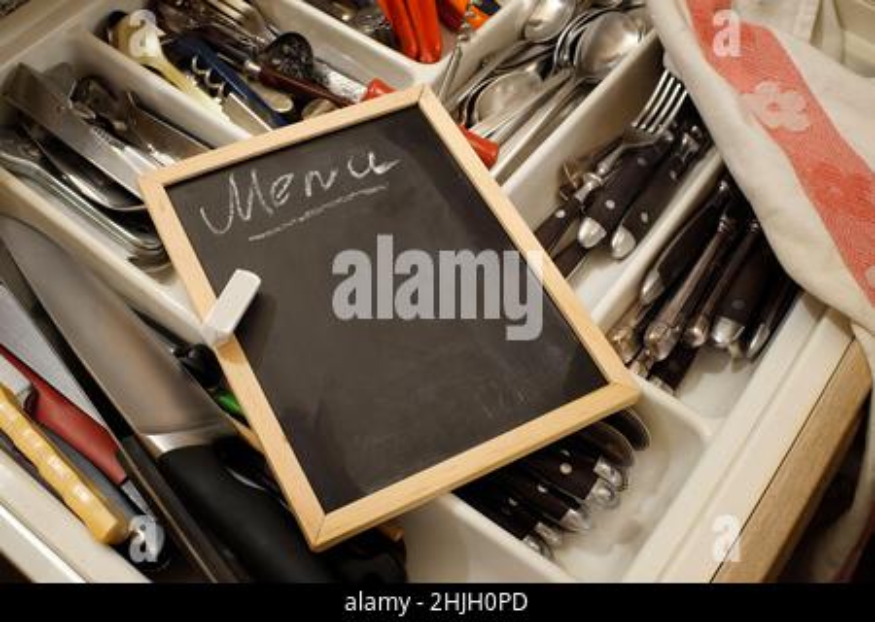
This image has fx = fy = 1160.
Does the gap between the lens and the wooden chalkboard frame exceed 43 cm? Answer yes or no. yes
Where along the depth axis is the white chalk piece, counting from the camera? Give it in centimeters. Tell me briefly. The white chalk piece appears at a camera distance of 74.1 cm.
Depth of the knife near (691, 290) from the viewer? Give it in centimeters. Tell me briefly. Along the camera's viewing axis, the knife near (691, 290) is 82.2 cm out.
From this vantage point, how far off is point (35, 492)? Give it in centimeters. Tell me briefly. The distance from the camera to point (35, 492) is 70.9 cm.
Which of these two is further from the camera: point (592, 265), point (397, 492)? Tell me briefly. Comparing how far point (592, 265) and point (397, 492) are from the camera, the farther is point (592, 265).
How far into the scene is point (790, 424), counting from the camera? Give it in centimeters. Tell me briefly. Seen from the camera, point (790, 424) lies at a depth of 74.1 cm.
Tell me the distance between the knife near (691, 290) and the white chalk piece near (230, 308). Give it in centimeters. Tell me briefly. Straight-line distance, the knife near (691, 290) to the white chalk piece near (230, 308): 32.2 cm.
